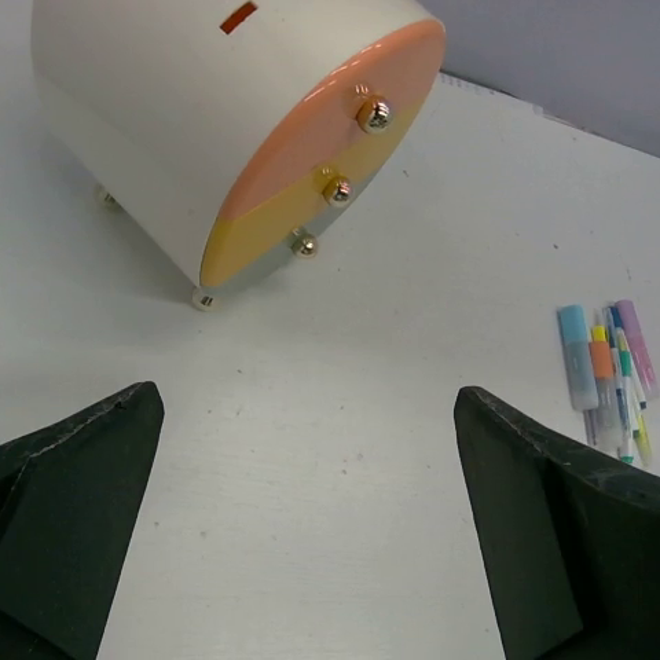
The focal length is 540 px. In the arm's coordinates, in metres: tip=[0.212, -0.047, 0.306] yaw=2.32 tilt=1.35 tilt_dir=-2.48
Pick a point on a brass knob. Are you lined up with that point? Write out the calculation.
Brass knob: pixel (377, 116)
Spot straight below the gripper: (176, 516)
Offset right in the image: about 0.065 m
Offset up in the image: about 0.207 m
Image right, in the arm's axes = (cos(yaw), sin(yaw)) = (cos(2.32), sin(2.32)) = (-0.681, 0.732)
Image up, in the arm's axes = (-sin(yaw), cos(yaw)) = (-0.732, -0.681)
Move = offset right * image right + offset up * image up = 0.065 * (-0.681, 0.732) + 0.207 * (-0.732, -0.681) = (-0.196, -0.093) m
Target = tip + move = (0.212, -0.047) + (-0.196, -0.093) = (0.016, -0.140) m
Length of the move = sqrt((-0.196)^2 + (-0.093)^2) = 0.217 m
Lined up (within 0.02 m)? 0.217 >= 0.02, so no
